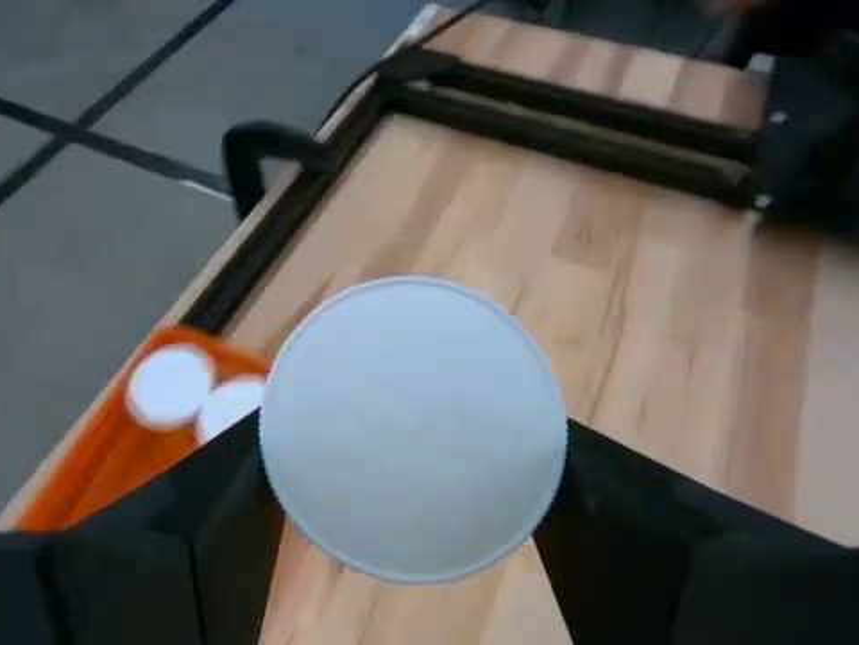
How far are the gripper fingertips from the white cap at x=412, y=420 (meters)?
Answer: 0.028
